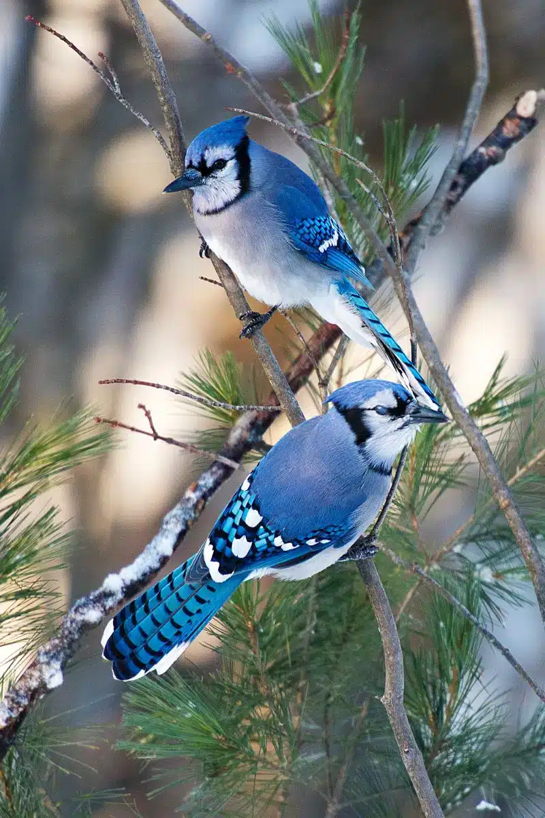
- The blue jay at (278, 520): how wide?
A: 226 millimetres B: 42 millimetres C: 129 millimetres D: 74 millimetres
- D
